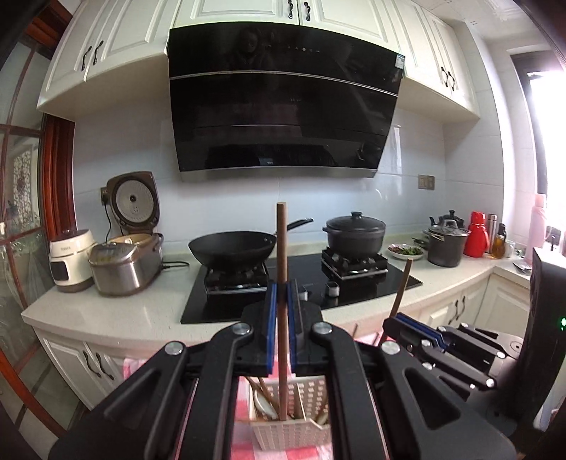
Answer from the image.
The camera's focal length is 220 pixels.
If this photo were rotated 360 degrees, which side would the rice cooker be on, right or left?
left
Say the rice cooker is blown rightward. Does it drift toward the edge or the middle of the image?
the middle
